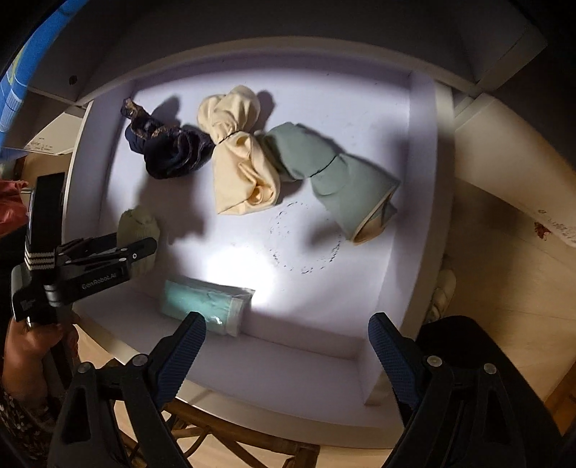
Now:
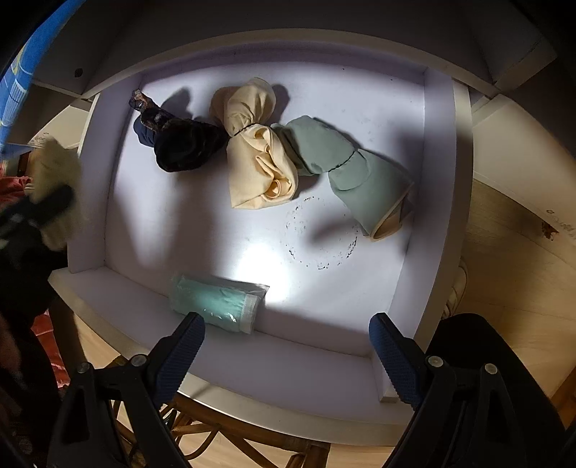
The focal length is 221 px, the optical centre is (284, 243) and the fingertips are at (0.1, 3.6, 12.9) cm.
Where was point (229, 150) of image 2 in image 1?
[214, 157]
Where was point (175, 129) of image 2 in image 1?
[164, 136]
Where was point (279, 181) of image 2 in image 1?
[262, 187]
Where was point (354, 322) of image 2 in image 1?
[339, 325]
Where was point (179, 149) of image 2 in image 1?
[167, 156]
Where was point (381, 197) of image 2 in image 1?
[361, 201]
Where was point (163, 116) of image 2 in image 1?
[152, 124]
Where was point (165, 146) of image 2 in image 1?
[154, 153]
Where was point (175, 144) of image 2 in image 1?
[164, 151]
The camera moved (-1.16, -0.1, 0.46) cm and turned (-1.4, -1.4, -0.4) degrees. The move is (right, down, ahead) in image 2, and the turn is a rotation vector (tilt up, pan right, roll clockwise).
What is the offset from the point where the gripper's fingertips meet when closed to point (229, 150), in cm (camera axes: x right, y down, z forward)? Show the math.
Same point in image 1: (214, 157)
Lens distortion: too large to triangulate
Depth by eye ≈ 20.1 cm
Right of the camera ≈ -5.5 cm
Down from the camera ≈ -9.3 cm
From the fingertips = (right, down, depth) - fingertips = (-5.5, -9.3, 20.1) - (0.1, 3.6, 12.9) = (-5.6, -12.9, 7.2) cm
Between the fingers? no
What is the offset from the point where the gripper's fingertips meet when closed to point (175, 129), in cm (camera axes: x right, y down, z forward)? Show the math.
Same point in image 1: (164, 136)
Lens distortion: too large to triangulate
Depth by eye ≈ 19.9 cm
Right of the camera ≈ -12.0 cm
Down from the camera ≈ -12.6 cm
From the fingertips = (right, down, depth) - fingertips = (-12.0, -12.6, 19.9) - (0.1, 3.6, 12.9) = (-12.1, -16.2, 7.0) cm
Between the fingers? no
